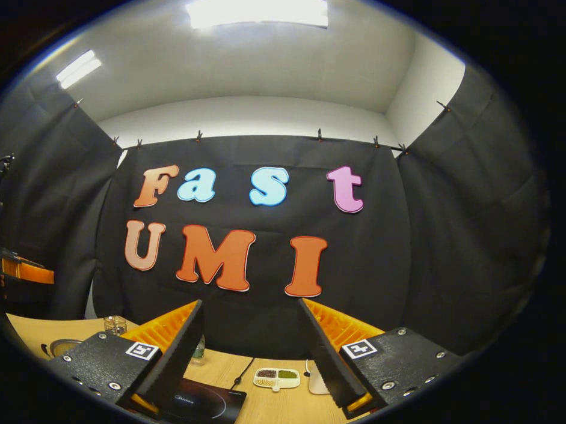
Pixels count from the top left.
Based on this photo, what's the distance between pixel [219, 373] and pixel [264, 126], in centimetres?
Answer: My estimate is 188.4 centimetres.
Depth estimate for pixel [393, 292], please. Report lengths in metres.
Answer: It's 0.678 metres away.
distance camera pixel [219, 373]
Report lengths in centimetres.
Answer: Estimated at 45.1 centimetres.
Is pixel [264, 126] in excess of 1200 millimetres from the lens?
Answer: Yes.
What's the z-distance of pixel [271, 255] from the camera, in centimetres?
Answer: Pixel [271, 255] sits about 72.7 centimetres away.
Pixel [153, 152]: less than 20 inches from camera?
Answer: No.
